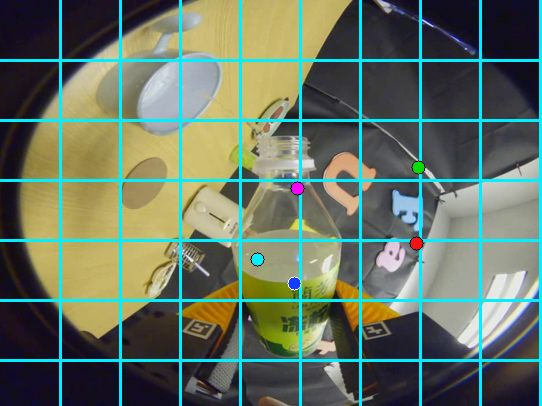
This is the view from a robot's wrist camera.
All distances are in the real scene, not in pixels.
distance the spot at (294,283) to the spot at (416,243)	53.0 inches
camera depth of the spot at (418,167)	37.3 inches
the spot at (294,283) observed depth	3.1 inches
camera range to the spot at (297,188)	3.7 inches
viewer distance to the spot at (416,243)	37.0 inches
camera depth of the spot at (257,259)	3.4 inches
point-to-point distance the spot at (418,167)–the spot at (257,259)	54.4 inches
